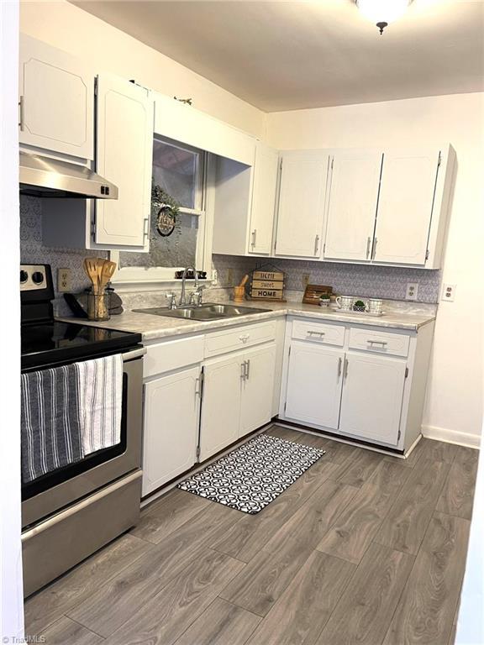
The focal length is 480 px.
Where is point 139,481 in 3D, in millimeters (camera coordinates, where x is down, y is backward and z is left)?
(728, -2217, 471)

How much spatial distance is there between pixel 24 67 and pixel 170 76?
1399 millimetres

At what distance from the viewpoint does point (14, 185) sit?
0.84 meters

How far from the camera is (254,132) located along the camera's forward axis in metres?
4.02

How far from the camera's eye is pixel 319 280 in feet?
13.4

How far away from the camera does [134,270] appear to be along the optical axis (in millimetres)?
3018

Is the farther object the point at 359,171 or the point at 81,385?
the point at 359,171

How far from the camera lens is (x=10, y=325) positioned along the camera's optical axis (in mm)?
854

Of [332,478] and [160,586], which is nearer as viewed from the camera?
[160,586]

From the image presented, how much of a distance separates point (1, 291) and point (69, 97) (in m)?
1.55

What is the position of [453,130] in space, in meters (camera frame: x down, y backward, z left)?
(-1.37, -3.45, -1.50)

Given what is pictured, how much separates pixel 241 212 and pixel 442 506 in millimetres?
2302

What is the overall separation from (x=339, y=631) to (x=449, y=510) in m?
1.17

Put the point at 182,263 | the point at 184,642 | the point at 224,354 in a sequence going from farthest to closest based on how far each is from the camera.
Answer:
1. the point at 182,263
2. the point at 224,354
3. the point at 184,642

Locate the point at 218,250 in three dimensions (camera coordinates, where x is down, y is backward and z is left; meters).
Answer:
(-0.54, -3.67, 0.18)

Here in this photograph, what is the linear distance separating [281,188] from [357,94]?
33.7 inches

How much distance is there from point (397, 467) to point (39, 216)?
8.46 feet

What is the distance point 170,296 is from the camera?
3285mm

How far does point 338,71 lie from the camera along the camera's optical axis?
10.2 ft

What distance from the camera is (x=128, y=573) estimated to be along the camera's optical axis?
195 centimetres

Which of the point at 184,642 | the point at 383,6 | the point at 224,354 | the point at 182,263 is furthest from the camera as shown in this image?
the point at 182,263

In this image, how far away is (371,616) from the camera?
1.80 meters

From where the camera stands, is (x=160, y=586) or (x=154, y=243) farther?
(x=154, y=243)
